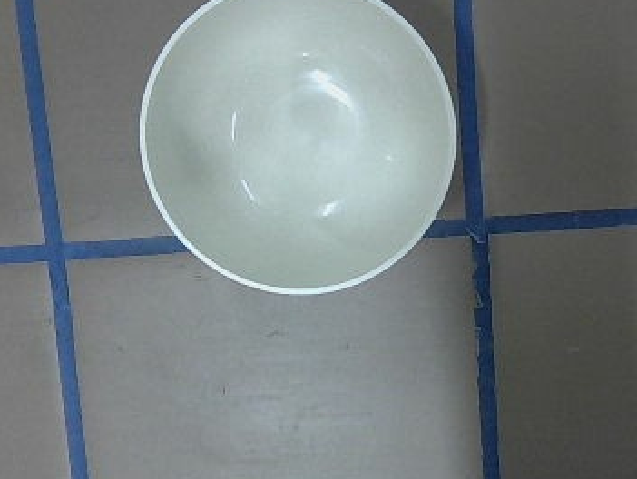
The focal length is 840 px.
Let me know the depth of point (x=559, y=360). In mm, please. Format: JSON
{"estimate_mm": 468}
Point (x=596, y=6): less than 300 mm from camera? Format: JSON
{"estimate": false}
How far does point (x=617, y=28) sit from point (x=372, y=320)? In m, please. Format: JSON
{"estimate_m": 0.21}
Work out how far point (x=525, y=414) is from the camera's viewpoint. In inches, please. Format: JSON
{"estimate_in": 19}
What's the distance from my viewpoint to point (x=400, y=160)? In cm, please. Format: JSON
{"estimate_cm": 45}
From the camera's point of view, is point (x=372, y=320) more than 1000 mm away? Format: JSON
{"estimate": false}
